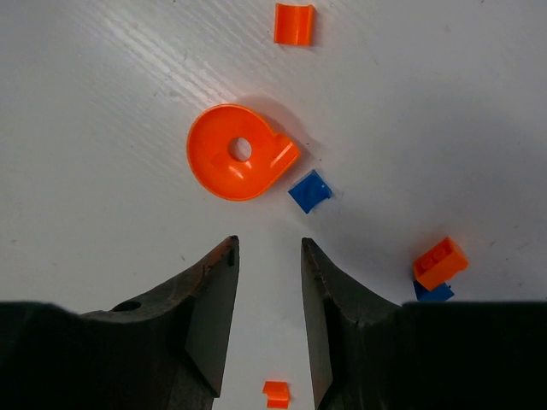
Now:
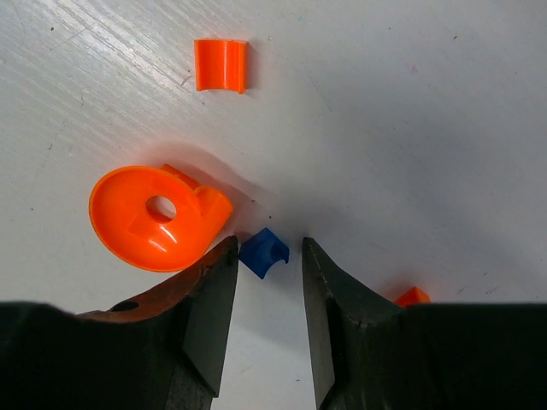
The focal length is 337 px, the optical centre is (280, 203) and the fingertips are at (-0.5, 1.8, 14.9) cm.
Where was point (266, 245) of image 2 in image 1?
[312, 185]
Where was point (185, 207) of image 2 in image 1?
[260, 149]
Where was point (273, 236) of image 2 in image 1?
[319, 177]
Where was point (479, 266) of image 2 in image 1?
[508, 219]
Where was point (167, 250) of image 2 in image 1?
[237, 184]
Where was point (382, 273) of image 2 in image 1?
[417, 221]
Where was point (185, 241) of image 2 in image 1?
[251, 178]
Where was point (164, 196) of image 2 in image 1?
[244, 137]
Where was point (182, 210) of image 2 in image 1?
[256, 152]
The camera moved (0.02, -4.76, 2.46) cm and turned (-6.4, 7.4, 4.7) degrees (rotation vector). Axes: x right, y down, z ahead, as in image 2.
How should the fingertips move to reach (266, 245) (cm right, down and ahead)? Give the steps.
Same point in image 1: (312, 185)
Lens distortion: small
Corrected for the turn = (312, 185) rotated by (6.4, -7.4, -4.7) degrees = (265, 146)
Disparity in y = 146 − 245 = -99 px
Pixels from centre = 146 − 203 = -57 px
Depth = (focal length × move down − pixels from centre × move ahead) / disparity = (337 × (-4.76) − (-57) × 2.46) / (-99) = (-1604.12 − (-140.22)) / (-99) = -1463.9 / (-99) = 14.8 cm
Right of the camera = (x − centre x) × depth / focal length = (266 − 280) × 14.8 / 337 = -0.6 cm
Down from the camera = (y − centre y) × depth / focal length = (245 − 203) × 14.8 / 337 = 1.8 cm
Offset = (right, down, depth) − fingertips = (-0.6, 1.8, 14.8) − (-0.5, 1.8, 14.9) = (-0.1, 0.0, -0.1) cm
Between the fingers? yes
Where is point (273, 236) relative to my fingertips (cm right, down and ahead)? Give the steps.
Same point in image 1: (319, 177)
Lens distortion: small
Corrected for the turn = (319, 177) rotated by (6.4, -7.4, -4.7) degrees = (272, 138)
Disparity in y = 138 − 236 = -98 px
Pixels from centre = 138 − 203 = -65 px
Depth = (focal length × move down − pixels from centre × move ahead) / disparity = (337 × (-4.76) − (-65) × 2.46) / (-98) = (-1604.12 − (-159.9)) / (-98) = -1444.22 / (-98) = 14.7 cm
Right of the camera = (x − centre x) × depth / focal length = (273 − 280) × 14.7 / 337 = -0.3 cm
Down from the camera = (y − centre y) × depth / focal length = (236 − 203) × 14.7 / 337 = 1.4 cm
Offset = (right, down, depth) − fingertips = (-0.3, 1.4, 14.7) − (-0.5, 1.8, 14.9) = (0.2, -0.4, -0.2) cm
Between the fingers? yes
